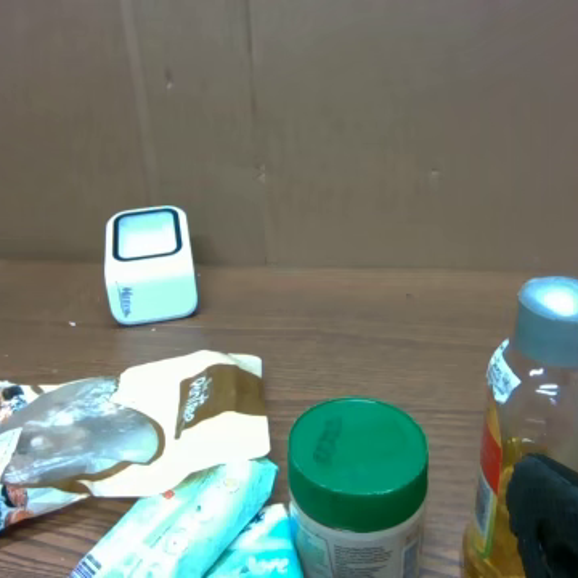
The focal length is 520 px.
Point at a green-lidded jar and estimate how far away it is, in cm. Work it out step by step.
Location: (358, 448)
Edges: (291, 488), (426, 488)
Size in pixels = 426 - 291 = 135 px
Physical size ≈ 6.0 cm
Depth = focal length · physical size / size in pixels = 520 · 6.0 / 135 = 23.1 cm
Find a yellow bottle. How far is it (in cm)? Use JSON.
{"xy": [548, 390], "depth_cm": 19.9}
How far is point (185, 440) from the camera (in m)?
0.317
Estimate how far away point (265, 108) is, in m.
0.583
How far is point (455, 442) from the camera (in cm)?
35.5
